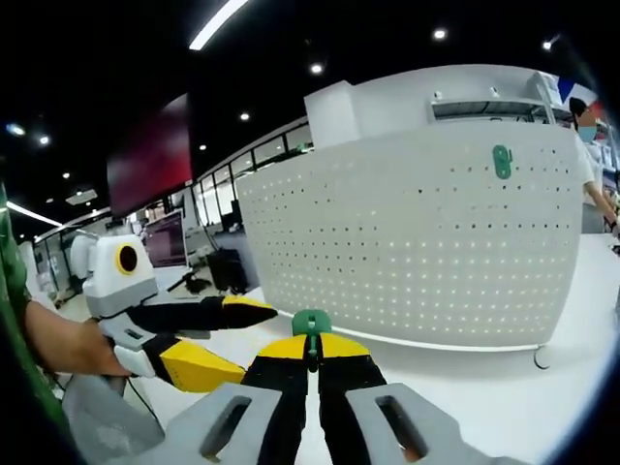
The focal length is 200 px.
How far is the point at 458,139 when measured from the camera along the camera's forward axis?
0.636ft

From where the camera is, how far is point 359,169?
0.29m

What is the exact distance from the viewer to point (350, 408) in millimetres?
44

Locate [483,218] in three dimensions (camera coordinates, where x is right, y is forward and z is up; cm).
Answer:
(22.9, 20.4, 2.9)

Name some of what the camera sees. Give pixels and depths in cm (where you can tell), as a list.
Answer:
- white table (504, 388)
- green hook plate (501, 161)
- curved white pegboard (417, 242): 27.5 cm
- hook assembly (312, 325): 12.5 cm

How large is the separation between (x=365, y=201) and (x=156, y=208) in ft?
20.61

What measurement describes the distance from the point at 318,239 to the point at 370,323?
0.636 feet

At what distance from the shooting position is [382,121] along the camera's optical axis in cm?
228.1

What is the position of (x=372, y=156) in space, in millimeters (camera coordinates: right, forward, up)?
(87, 276, 123)

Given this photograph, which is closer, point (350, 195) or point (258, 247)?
point (350, 195)

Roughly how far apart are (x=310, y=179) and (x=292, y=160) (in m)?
0.06

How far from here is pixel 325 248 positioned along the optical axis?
0.38m

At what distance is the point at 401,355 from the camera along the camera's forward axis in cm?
30.7

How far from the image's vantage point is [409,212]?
270mm

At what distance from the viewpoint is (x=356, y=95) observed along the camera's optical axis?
91.90 inches

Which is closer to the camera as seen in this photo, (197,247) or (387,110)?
(387,110)

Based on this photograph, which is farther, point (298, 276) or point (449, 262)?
point (298, 276)

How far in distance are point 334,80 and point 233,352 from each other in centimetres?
326.7
